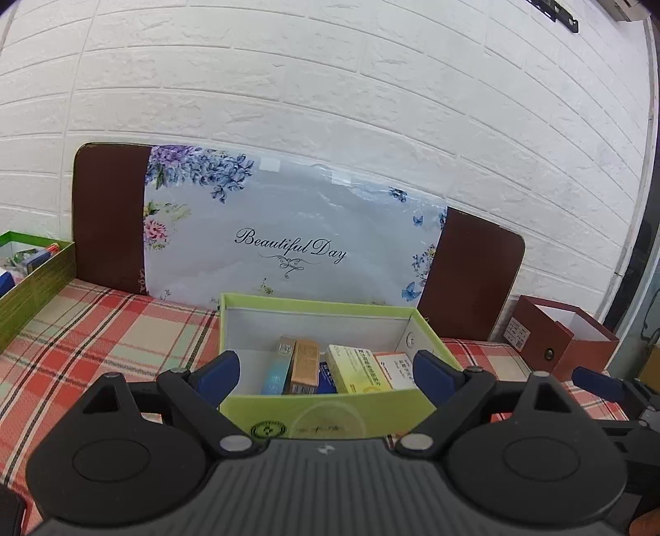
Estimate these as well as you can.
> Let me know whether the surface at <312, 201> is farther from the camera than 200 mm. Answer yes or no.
yes
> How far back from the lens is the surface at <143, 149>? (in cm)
37.8 cm
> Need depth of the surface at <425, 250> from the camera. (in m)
0.491 m
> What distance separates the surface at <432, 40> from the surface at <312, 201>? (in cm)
34.3 cm
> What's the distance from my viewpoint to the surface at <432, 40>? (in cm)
36.3 cm
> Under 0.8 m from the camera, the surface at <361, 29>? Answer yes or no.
yes
